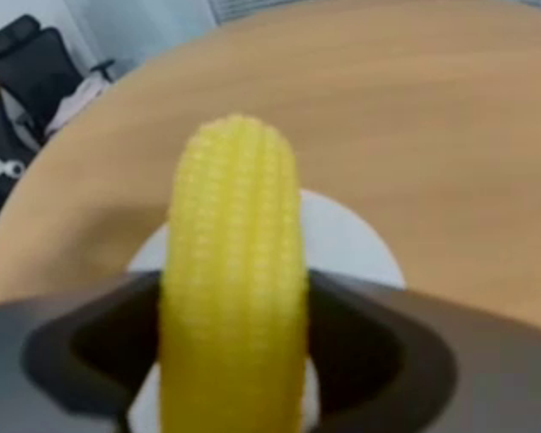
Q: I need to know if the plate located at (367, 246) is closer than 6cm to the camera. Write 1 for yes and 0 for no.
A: 0
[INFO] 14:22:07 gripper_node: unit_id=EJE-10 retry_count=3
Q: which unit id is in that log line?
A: The unit id is EJE-10.
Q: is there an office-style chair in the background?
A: Yes, there's a dark chair in the background at the upper left.
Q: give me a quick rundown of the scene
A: A yellow ear of corn is held upright between two dark gripper fingers, with a round white plate-like item behind it. They're over a light wooden table with a curved edge. A dark chair with some pale cloth on it is in the upper left background.
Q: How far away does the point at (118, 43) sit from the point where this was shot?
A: Approximately 106.6cm.
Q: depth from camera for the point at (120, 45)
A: Approximately 107.4cm.
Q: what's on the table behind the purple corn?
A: The corn is yellow, not purple.
